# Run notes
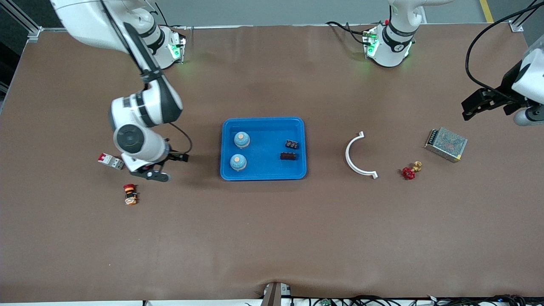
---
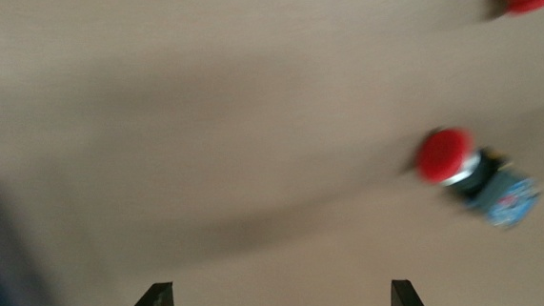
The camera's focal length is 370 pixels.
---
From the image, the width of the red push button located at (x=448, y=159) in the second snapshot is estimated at 0.040 metres.
